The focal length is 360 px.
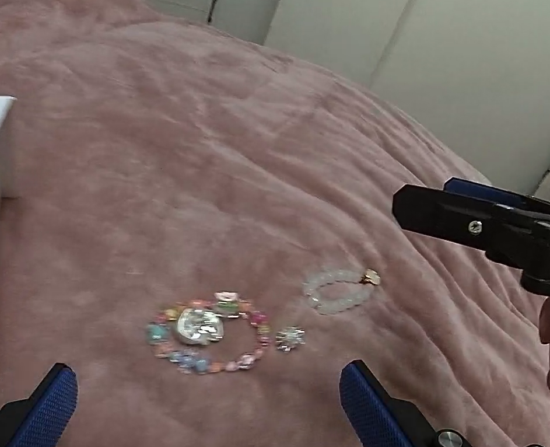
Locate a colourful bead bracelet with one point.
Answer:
(209,337)

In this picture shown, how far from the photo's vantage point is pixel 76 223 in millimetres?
245

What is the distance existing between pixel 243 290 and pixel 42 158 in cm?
21.7

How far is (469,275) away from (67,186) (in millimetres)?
441

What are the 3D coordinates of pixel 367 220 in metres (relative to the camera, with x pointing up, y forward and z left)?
(0.005, 0.386, -0.102)

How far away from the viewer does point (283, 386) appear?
0.223 metres

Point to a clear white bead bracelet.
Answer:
(339,289)

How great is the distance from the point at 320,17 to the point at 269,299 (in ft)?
3.568

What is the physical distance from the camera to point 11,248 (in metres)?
0.207

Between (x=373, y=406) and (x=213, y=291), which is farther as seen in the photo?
(x=213, y=291)

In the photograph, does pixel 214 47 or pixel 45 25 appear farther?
pixel 214 47

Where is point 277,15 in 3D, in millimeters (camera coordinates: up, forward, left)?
(707, 1075, -40)

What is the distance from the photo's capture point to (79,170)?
28.1 cm

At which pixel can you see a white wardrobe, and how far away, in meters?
(435,13), 0.965 meters

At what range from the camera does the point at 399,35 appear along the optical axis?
1.044 m

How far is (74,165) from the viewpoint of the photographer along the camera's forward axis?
0.928 feet

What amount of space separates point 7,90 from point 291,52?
3.330ft

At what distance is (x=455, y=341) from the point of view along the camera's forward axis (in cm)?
31.4

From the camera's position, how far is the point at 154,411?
183 mm

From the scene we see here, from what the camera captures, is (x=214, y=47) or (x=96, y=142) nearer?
(x=96, y=142)
